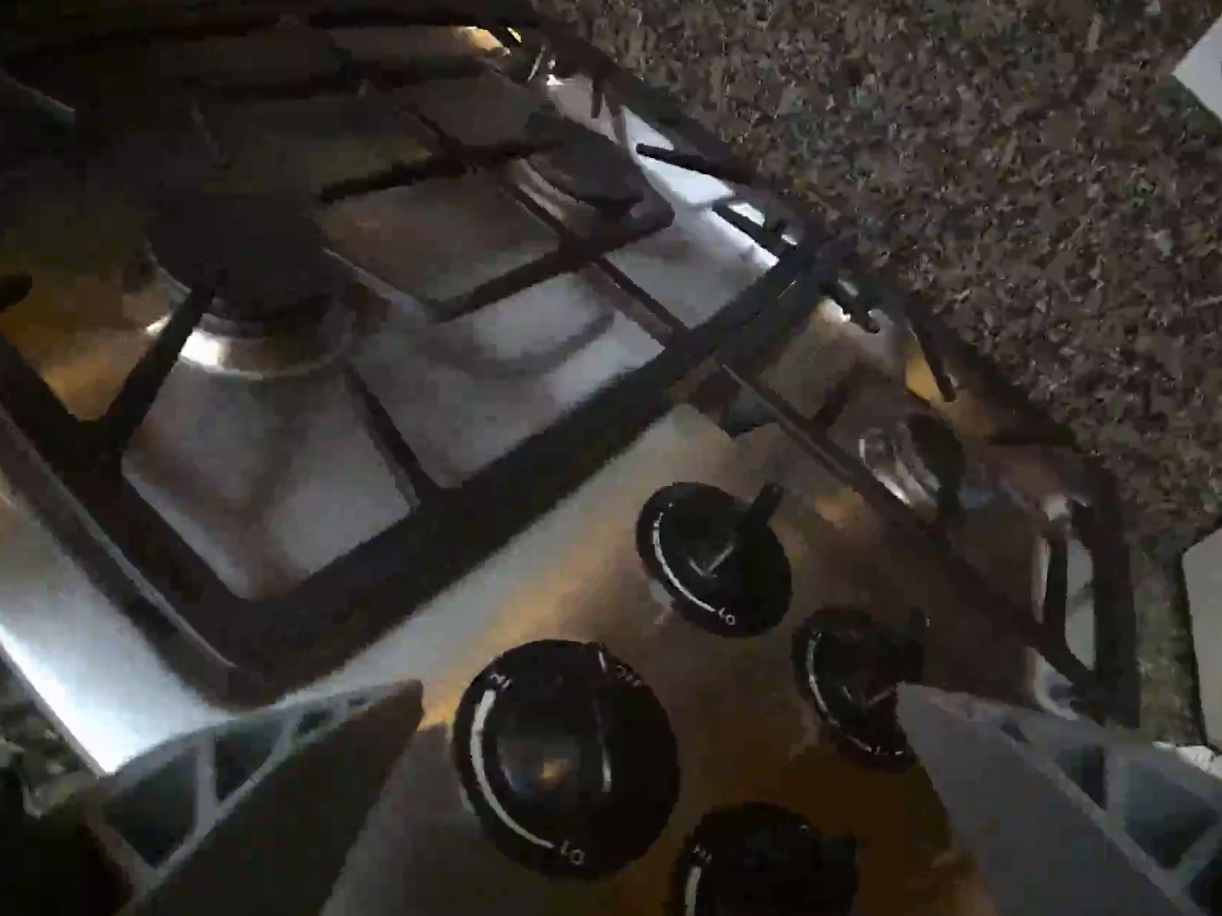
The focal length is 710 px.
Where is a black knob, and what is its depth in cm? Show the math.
Pixel: (566, 757)
Edges: (522, 644), (613, 874)
Apparent size = √((613 − 522)² + (874 − 644)²) = 247 px
Physical size ≈ 6.8 cm
Distance from the camera = focal length × physical size / apparent size = 710 × 6.8 / 247 = 19.5 cm
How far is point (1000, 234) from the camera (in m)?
0.50
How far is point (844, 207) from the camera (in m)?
0.55
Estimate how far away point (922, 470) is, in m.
0.39
